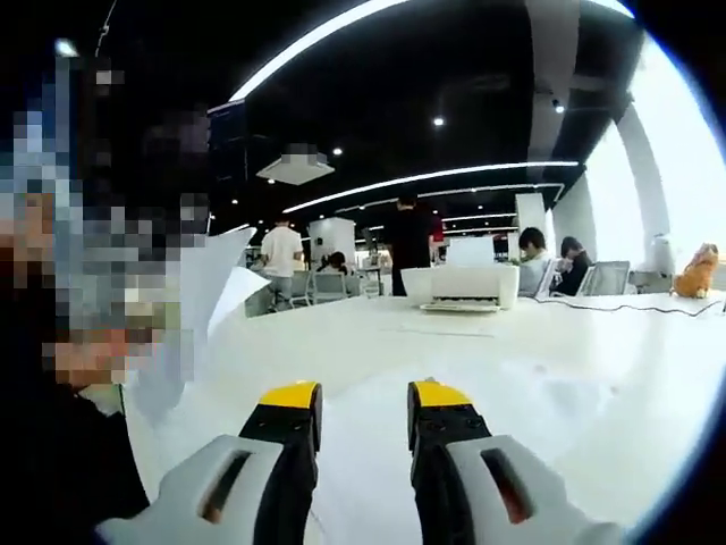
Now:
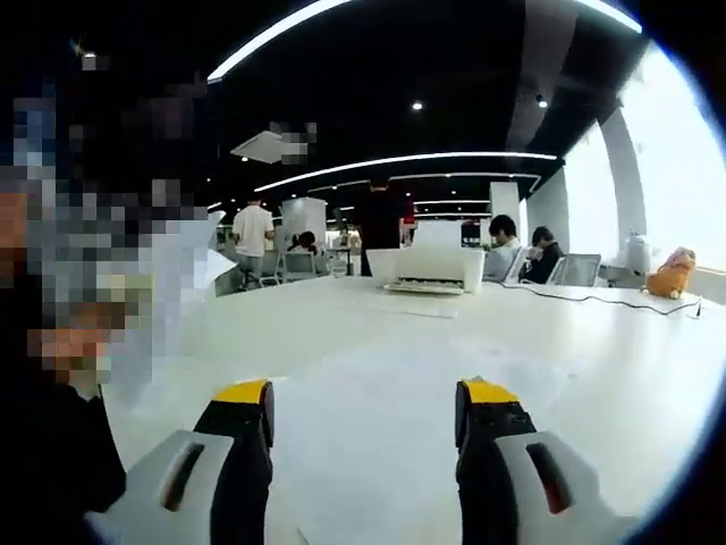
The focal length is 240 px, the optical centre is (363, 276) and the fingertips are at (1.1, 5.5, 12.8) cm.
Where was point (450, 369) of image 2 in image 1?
[490, 388]
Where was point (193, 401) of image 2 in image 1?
[226, 422]
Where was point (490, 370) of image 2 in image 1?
[532, 388]
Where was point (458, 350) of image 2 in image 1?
[499, 368]
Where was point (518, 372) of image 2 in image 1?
[561, 389]
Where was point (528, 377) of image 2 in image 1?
[570, 393]
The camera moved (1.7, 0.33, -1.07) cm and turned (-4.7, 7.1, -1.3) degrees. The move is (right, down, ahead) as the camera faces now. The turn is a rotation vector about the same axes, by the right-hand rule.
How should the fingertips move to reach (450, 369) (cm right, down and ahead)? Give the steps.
Match in image 1: (490, 388)
Lens distortion: too large to triangulate
Estimated depth: about 27.2 cm
Right of the camera: about 11.0 cm
Down from the camera: about 11.8 cm
From the fingertips = (right, down, depth) - fingertips = (11.0, 11.8, 27.2) - (1.1, 5.5, 12.8) = (9.9, 6.3, 14.4) cm
Would closing now pinch that exact spot? no
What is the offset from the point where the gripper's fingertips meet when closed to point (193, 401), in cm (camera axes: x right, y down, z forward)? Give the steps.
Match in image 1: (226, 422)
Lens distortion: too large to triangulate
Estimated depth: about 18.0 cm
Right of the camera: about -18.1 cm
Down from the camera: about 13.3 cm
From the fingertips = (right, down, depth) - fingertips = (-18.1, 13.3, 18.0) - (1.1, 5.5, 12.8) = (-19.2, 7.8, 5.2) cm
Would closing now pinch that exact spot? no
